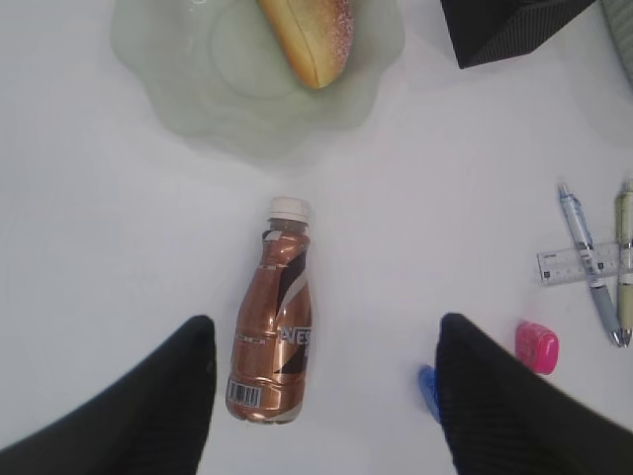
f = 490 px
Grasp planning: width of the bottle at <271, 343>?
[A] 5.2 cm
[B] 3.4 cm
[A]
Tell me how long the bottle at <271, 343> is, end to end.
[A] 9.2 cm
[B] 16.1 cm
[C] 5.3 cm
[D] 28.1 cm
[B]
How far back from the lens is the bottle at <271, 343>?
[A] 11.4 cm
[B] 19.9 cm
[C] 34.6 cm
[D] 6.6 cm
[C]
